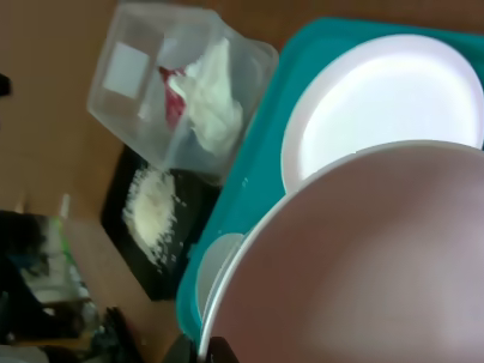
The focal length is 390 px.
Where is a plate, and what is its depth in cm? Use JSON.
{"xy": [395, 91], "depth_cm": 34.2}
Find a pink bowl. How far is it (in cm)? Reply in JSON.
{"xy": [398, 306], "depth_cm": 14.4}
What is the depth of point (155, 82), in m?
0.700
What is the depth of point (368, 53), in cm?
35.5
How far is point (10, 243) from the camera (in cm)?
332.7
